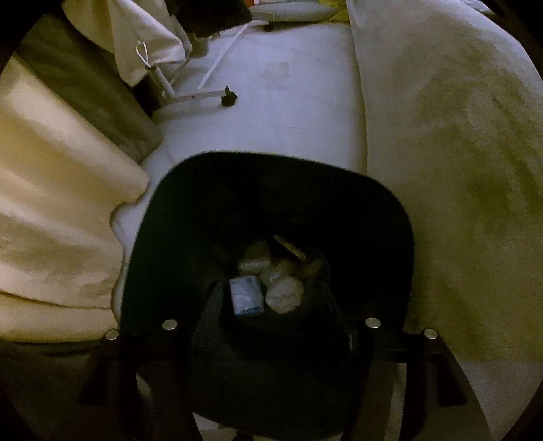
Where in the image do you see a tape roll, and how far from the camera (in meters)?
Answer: There isn't a tape roll in this view.
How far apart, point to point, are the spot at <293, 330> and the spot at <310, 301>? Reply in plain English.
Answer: The direct distance between the spot at <293, 330> and the spot at <310, 301> works out to 0.063 m.
